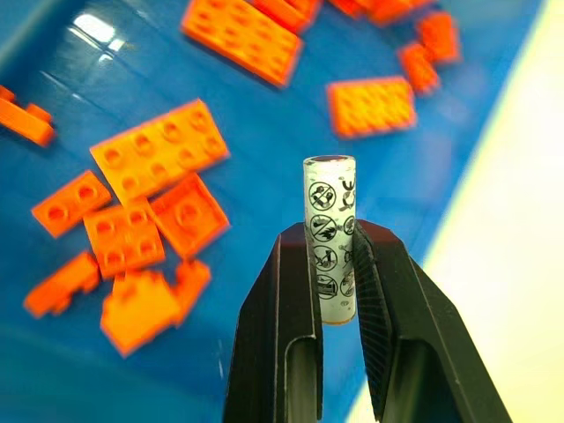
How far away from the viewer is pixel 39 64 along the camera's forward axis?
0.492 ft

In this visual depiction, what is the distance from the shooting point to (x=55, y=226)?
148 mm

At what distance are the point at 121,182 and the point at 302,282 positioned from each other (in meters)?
0.12

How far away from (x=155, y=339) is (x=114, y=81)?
0.12 metres

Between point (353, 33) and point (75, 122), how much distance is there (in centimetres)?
16.7

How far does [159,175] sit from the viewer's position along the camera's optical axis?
0.538 feet

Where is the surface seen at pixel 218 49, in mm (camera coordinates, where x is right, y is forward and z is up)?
(-31, 181, 84)

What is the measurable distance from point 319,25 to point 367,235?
168 mm

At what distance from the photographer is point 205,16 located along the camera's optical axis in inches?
6.93

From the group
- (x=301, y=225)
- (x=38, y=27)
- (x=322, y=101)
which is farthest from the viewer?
(x=322, y=101)

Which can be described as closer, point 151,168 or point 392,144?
point 151,168

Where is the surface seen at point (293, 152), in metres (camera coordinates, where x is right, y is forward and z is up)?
(0.008, 0.200, 0.033)

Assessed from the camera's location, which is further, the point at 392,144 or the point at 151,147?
the point at 392,144

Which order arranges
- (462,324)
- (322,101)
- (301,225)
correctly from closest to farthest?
(462,324) < (301,225) < (322,101)

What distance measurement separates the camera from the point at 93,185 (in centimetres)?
15.4

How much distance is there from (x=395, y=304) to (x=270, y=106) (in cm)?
15.5

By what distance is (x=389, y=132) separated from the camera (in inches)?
8.86

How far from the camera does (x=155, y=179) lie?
0.16 meters

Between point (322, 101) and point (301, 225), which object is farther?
point (322, 101)

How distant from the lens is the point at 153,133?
16.5cm

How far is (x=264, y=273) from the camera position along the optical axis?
0.242 ft

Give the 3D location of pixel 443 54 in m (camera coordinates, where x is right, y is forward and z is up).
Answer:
(0.110, 0.232, 0.105)

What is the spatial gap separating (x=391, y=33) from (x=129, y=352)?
0.785 ft
